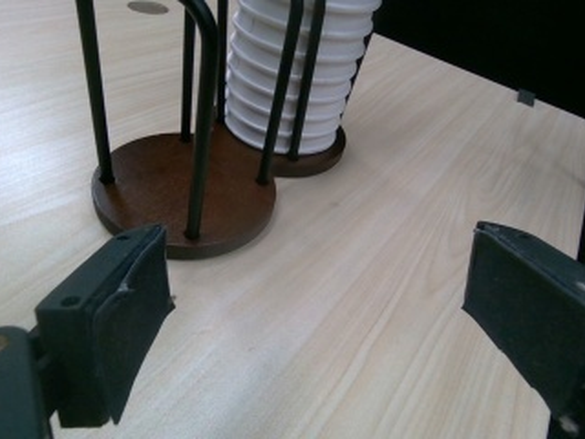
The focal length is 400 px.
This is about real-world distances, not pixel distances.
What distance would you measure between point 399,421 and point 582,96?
114.7 cm

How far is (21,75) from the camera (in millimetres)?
302

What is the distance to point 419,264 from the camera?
9.54 inches

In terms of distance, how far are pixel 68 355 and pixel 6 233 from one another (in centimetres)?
17.0

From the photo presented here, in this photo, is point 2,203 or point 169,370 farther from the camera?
point 2,203

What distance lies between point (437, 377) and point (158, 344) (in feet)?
0.425

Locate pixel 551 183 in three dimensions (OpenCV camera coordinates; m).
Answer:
(0.228, -0.031, 0.355)

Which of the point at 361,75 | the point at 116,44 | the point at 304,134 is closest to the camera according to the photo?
the point at 304,134

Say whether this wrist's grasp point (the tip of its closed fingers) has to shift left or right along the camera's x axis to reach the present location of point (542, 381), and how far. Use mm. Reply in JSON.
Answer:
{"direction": "right", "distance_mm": 38}

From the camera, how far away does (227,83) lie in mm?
272

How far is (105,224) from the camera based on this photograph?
0.206 m

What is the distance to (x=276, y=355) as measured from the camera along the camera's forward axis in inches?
7.01

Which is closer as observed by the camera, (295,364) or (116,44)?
(295,364)

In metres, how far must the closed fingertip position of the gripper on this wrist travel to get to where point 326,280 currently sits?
0.108

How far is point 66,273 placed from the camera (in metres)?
0.185

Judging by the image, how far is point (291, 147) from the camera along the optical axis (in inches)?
10.51

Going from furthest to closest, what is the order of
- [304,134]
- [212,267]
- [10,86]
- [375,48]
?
[375,48] → [10,86] → [304,134] → [212,267]

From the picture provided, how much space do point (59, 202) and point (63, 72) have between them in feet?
0.537

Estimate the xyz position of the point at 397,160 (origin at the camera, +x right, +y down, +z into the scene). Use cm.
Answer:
(8.6, -4.9, 32.6)

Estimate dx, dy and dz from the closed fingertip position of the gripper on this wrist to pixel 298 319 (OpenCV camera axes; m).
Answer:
(-0.004, 0.042, 0.082)

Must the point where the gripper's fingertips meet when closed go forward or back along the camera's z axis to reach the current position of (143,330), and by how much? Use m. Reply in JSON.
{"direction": "back", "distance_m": 0.030}

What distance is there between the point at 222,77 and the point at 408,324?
0.196 m

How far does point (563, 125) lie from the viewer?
1.533ft

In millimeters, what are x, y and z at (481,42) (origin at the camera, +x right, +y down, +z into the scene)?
(493, -461, 1043)

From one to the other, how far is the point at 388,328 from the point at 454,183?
0.535 ft

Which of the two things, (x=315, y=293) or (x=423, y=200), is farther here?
(x=423, y=200)

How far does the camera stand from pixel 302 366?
177 mm
